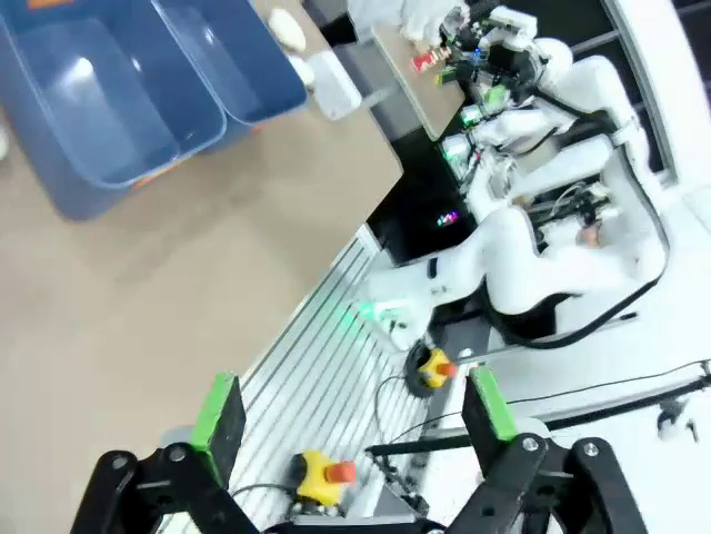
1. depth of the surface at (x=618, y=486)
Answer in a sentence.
The distance between the lens and the surface at (x=618, y=486) is 2.9 in.
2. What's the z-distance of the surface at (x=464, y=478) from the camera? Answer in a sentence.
Seen from the camera, the surface at (x=464, y=478) lies at a depth of 42.1 in.
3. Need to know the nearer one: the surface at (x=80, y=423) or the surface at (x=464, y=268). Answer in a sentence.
The nearer to the camera, of the surface at (x=80, y=423) and the surface at (x=464, y=268), is the surface at (x=80, y=423).
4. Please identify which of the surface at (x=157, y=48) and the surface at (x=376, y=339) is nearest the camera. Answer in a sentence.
In the comparison between the surface at (x=157, y=48) and the surface at (x=376, y=339), the closer to the camera is the surface at (x=157, y=48).
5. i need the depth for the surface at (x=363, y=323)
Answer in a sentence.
The distance from the camera to the surface at (x=363, y=323) is 36.9 in.
